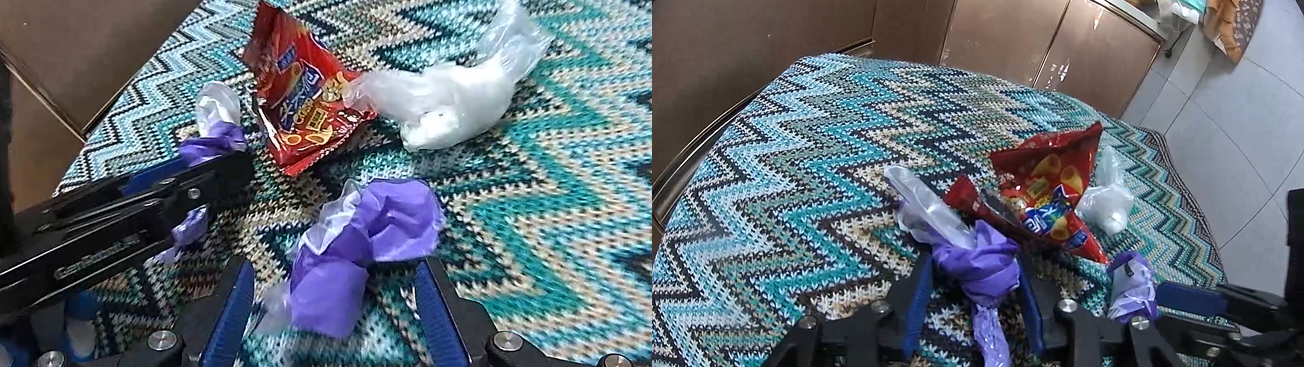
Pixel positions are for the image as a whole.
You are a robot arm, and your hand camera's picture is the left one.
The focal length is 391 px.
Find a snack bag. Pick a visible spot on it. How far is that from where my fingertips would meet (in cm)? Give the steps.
Where the fingertips would meet: pixel (338, 272), depth: about 12.9 cm
Snack bag: pixel (306, 101), depth: about 18.7 cm
Ahead = object depth - fingertip depth = 18.7 - 12.9 = 5.8 cm
Right of the fingertips: about -1.5 cm
Down from the fingertips: about -6.7 cm
Total distance = sqrt(ahead^2 + right^2 + down^2) = sqrt(5.8^2 + (-1.5)^2 + (-6.7)^2) = 9.0 cm
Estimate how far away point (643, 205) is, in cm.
12.1
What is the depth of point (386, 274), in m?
0.150
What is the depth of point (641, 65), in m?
0.155
